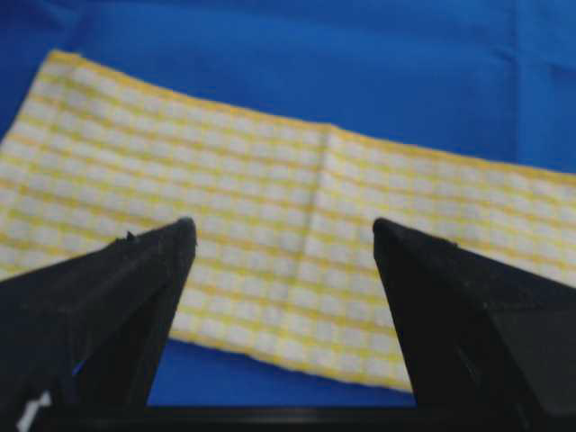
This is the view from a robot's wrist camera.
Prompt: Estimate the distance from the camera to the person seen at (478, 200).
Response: I can't tell, because I don't see any person.

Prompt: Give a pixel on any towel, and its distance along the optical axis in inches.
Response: (271, 180), 12.6 inches

